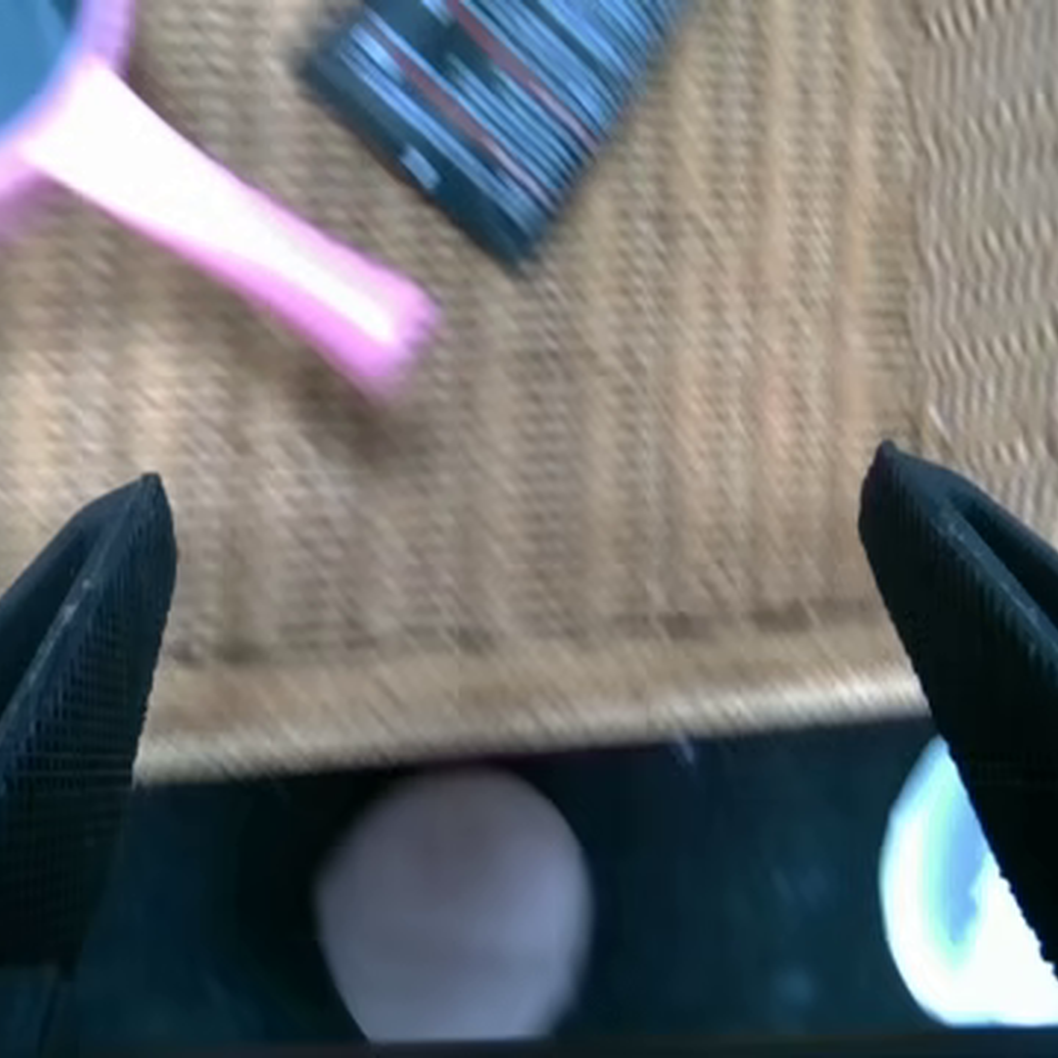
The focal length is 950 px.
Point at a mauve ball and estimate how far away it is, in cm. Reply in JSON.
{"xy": [454, 877], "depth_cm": 23.3}
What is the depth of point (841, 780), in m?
0.297
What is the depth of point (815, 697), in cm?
21.4
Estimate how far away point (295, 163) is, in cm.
23.6
